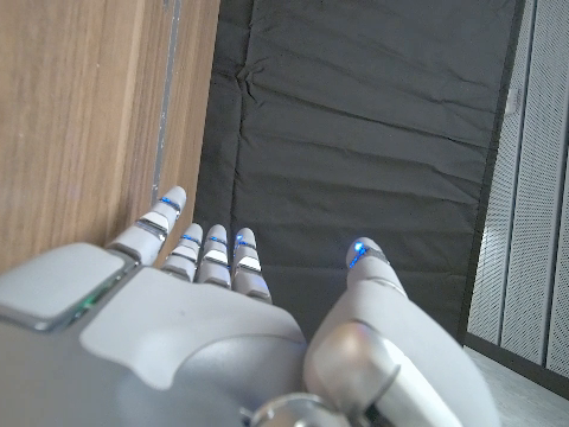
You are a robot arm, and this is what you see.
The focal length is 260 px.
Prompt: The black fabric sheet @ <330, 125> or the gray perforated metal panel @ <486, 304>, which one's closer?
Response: The black fabric sheet

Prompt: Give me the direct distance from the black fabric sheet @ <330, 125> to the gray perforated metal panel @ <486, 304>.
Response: 57.9 inches

